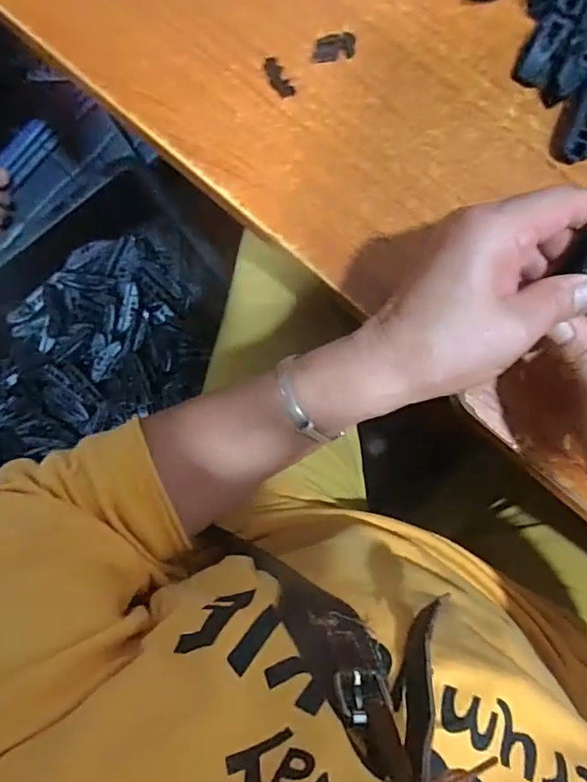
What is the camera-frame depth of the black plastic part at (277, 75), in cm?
36.2
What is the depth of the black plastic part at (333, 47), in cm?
35.9
